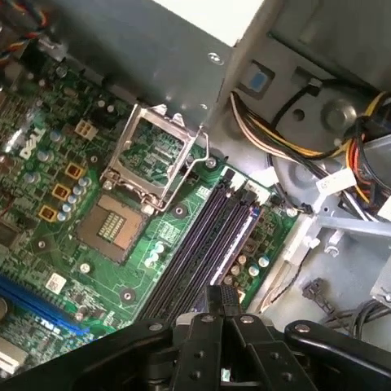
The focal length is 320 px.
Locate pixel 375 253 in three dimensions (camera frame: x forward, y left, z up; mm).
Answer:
(264, -149, -48)

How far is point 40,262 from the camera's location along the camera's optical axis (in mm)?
239

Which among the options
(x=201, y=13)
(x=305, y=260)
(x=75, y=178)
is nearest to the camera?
(x=201, y=13)

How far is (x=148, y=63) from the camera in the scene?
6.45 inches

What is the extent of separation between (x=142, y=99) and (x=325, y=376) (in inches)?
8.24

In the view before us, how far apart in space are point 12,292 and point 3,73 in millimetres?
149

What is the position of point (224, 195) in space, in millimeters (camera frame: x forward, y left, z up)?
(239, -21, 0)

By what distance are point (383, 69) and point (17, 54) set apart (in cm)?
24.6

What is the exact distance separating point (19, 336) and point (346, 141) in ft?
0.913

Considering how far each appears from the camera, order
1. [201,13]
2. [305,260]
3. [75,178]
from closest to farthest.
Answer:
[201,13] → [75,178] → [305,260]

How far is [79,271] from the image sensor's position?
0.241 meters

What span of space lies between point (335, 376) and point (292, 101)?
20.8 centimetres

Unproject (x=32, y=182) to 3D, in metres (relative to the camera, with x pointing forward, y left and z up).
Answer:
(0.235, 0.119, 0.010)

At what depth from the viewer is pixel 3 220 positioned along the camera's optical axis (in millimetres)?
238

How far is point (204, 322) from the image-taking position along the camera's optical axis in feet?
0.384

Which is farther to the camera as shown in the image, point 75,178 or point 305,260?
point 305,260

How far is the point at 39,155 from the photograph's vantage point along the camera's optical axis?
9.19 inches

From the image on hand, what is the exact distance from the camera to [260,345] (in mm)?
100

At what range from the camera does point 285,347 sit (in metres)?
0.097

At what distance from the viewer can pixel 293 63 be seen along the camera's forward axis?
0.258 metres

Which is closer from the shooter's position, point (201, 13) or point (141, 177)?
point (201, 13)

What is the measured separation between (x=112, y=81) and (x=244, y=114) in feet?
0.345
